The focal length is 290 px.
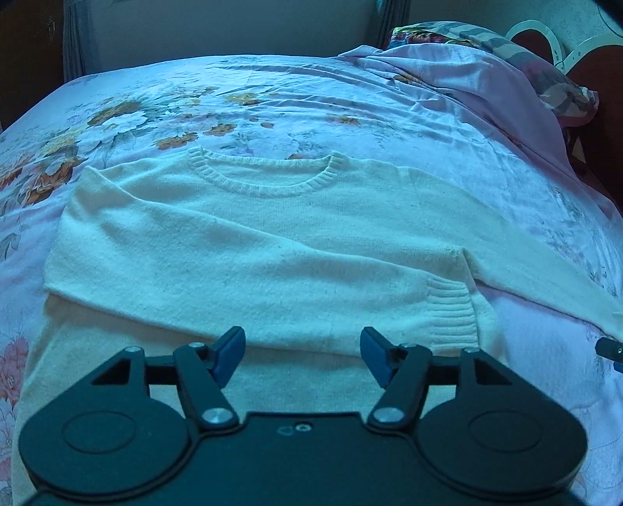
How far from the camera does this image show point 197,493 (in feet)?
0.12

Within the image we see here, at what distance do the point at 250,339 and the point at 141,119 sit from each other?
0.45 metres

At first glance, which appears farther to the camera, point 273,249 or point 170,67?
point 170,67

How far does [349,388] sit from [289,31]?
180.8 cm

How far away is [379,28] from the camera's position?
1.25m

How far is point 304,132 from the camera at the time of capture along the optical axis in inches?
15.14

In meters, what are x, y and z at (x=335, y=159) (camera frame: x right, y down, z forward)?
(0.036, -0.123, 0.326)

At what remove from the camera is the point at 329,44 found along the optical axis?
4.496 ft

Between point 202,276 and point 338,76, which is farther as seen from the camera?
point 338,76

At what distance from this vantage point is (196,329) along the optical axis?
17.0 centimetres

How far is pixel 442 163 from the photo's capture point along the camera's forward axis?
0.38 m

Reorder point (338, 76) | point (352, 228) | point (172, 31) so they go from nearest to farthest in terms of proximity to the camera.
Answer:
point (352, 228)
point (338, 76)
point (172, 31)

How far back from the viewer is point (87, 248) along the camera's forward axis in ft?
0.64

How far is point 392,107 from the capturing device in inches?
20.71

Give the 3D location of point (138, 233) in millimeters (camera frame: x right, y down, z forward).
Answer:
(-143, -26, 220)

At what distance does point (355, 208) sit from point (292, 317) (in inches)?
5.66

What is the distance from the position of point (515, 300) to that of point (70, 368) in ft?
1.23
